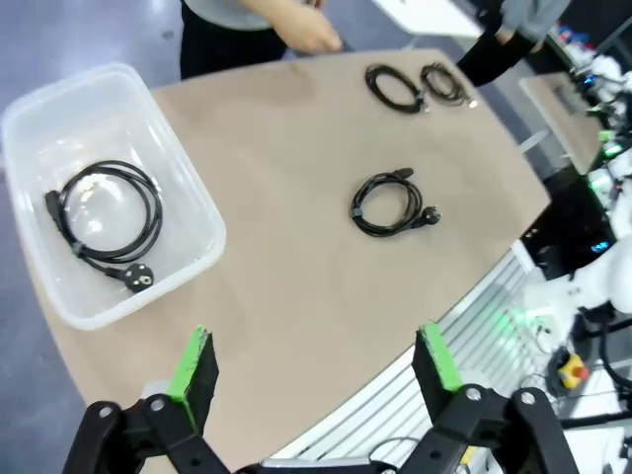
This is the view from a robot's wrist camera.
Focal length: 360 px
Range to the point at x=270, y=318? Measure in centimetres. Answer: 49 centimetres
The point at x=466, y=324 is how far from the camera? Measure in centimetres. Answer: 81 centimetres
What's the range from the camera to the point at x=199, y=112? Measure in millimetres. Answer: 570 millimetres
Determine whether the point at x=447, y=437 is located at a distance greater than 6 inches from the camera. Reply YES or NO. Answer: NO
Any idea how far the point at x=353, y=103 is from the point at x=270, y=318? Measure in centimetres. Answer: 49 centimetres
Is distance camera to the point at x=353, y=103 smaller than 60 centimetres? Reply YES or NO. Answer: NO
